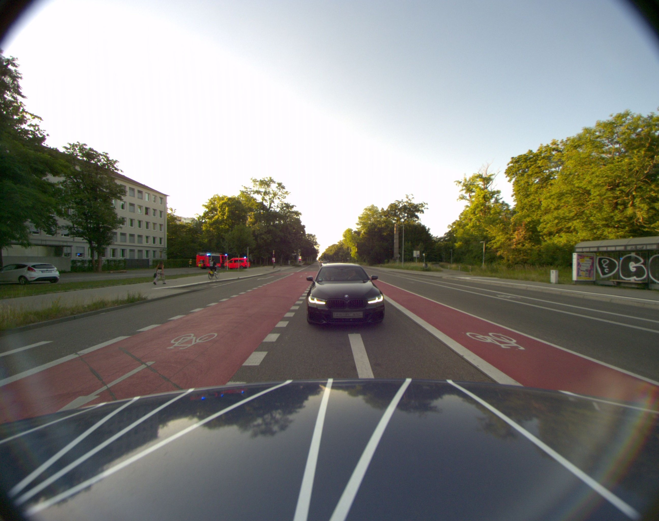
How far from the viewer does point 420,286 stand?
1498cm

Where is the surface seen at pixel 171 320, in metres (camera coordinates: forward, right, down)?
(7.01, -4.81, 1.72)

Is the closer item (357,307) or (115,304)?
(357,307)

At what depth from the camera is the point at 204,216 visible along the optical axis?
6722 cm

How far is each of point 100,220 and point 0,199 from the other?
18087mm

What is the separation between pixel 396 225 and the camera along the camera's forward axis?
64.4 meters

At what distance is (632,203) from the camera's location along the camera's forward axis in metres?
21.9

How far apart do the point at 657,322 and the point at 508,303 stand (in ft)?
11.7

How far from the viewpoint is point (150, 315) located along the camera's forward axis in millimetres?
7695

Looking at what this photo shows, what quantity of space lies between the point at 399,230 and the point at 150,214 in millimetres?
64734

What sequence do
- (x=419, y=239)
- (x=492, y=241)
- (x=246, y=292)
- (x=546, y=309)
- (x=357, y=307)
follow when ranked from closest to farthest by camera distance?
(x=357, y=307), (x=546, y=309), (x=246, y=292), (x=492, y=241), (x=419, y=239)

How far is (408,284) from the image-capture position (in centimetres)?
1658

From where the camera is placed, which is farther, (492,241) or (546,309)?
(492,241)

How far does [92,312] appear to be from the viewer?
754cm

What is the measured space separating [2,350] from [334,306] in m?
6.94

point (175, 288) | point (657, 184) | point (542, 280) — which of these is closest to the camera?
point (175, 288)

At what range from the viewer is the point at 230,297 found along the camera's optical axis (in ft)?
37.1

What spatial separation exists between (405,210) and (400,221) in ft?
14.2

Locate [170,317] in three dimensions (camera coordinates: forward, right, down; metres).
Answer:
(7.34, -5.07, 1.72)

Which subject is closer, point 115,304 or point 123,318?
point 123,318

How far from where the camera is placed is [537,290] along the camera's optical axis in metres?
13.1

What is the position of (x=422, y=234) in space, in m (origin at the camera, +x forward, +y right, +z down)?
(62.52, 24.70, -7.75)

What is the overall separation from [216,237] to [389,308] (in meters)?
60.7
